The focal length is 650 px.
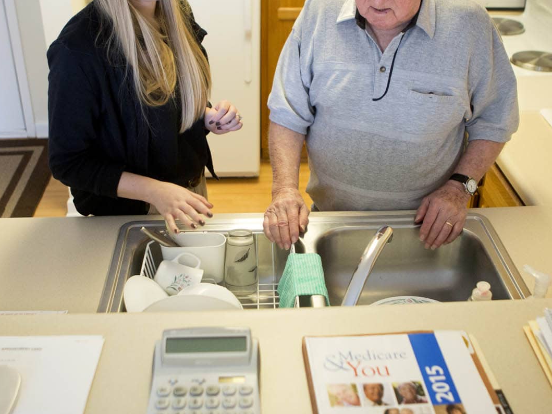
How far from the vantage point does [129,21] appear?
135 centimetres

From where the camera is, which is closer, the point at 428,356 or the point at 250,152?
the point at 428,356

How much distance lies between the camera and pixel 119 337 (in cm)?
90

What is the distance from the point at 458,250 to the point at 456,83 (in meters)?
0.37

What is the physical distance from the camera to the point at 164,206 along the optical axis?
1.34 m

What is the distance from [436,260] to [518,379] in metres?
0.61

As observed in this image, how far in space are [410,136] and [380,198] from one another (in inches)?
7.1

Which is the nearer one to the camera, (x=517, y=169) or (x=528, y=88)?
(x=517, y=169)

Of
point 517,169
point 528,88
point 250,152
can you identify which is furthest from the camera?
point 250,152

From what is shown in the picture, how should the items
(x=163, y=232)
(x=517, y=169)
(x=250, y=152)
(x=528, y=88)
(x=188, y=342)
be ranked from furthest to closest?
(x=250, y=152) > (x=528, y=88) > (x=517, y=169) > (x=163, y=232) > (x=188, y=342)

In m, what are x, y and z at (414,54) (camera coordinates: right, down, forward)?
(0.31, -0.34, 1.43)

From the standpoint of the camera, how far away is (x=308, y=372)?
2.76 ft

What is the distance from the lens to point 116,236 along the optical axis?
1339 millimetres

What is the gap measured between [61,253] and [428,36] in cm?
91

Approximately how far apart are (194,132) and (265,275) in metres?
0.42

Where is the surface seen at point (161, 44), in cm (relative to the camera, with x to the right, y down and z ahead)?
(-26, -37, 144)

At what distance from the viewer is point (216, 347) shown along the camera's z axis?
83 cm

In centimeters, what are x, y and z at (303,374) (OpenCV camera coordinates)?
(4, 22, 85)

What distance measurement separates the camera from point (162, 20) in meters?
1.49

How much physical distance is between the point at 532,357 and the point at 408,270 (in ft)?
1.88

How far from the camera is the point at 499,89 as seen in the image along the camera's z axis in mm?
1480

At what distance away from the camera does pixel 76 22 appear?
136 centimetres

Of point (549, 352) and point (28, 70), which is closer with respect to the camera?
point (549, 352)
